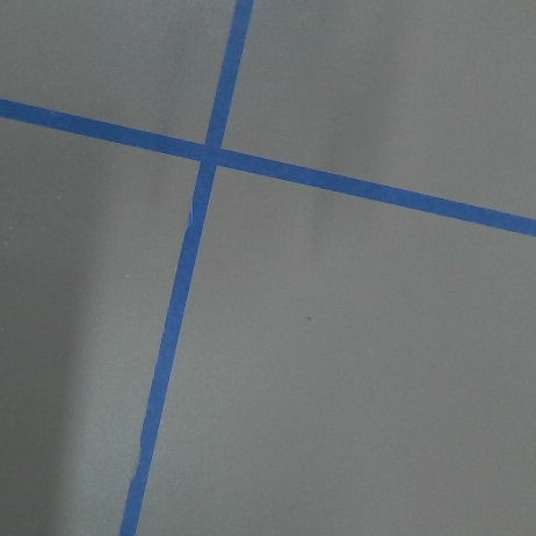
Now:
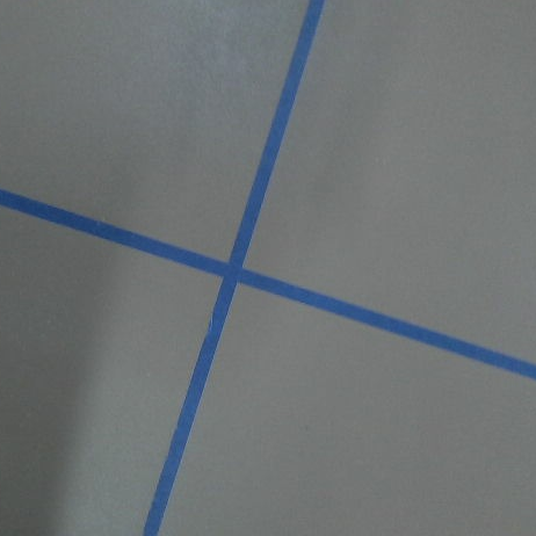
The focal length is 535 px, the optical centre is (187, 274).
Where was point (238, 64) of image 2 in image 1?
out of view
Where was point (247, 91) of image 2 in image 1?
out of view
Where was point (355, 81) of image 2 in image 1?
out of view
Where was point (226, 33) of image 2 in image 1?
out of view
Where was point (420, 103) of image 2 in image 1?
out of view
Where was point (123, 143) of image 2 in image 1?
out of view
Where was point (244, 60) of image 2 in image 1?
out of view
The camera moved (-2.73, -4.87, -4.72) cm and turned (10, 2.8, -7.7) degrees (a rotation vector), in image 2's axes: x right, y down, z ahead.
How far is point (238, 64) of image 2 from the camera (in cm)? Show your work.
Same point in image 1: out of view, so can't triangulate
Estimated depth ≈ 38.7 cm
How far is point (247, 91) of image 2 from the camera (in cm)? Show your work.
Same point in image 1: out of view, so can't triangulate
Estimated depth ≈ 38.7 cm
